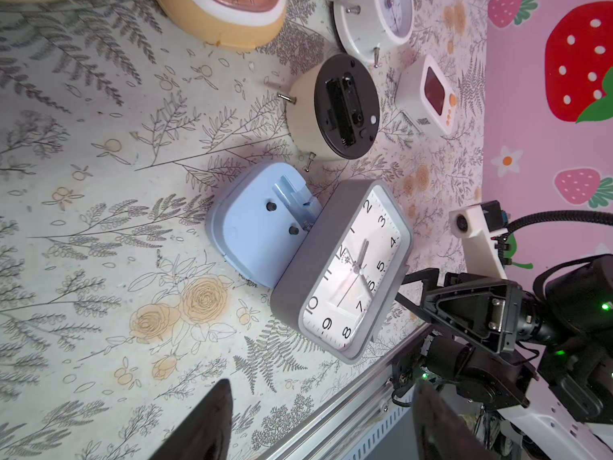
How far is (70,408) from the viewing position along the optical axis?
7.63 inches

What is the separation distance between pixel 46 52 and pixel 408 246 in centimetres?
30.6

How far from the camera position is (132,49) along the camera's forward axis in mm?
196

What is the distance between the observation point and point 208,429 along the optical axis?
7.5 centimetres

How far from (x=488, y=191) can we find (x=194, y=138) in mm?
643

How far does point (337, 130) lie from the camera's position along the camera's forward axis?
9.53 inches

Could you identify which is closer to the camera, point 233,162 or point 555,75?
point 233,162

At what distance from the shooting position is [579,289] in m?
0.22

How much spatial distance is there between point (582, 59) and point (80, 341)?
2.546 ft

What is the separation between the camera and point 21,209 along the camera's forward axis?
173 mm

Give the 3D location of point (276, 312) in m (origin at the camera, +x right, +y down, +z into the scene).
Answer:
(-0.024, 0.066, 0.232)

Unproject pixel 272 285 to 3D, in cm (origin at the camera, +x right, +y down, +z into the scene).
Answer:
(-2.9, 4.6, 23.7)

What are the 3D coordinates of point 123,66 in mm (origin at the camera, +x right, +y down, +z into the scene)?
(-122, -103, 194)

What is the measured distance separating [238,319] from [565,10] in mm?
713

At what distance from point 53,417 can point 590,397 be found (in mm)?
454

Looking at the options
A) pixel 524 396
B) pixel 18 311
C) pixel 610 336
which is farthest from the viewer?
pixel 524 396

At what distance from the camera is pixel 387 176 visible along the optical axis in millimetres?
368

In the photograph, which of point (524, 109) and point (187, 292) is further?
point (524, 109)

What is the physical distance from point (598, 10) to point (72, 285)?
78.1 centimetres

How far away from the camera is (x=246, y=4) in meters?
0.20

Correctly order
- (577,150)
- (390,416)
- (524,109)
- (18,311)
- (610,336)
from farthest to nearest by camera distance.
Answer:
(524,109) > (577,150) > (390,416) > (610,336) > (18,311)

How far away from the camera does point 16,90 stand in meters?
0.17

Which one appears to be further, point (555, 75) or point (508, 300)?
point (555, 75)
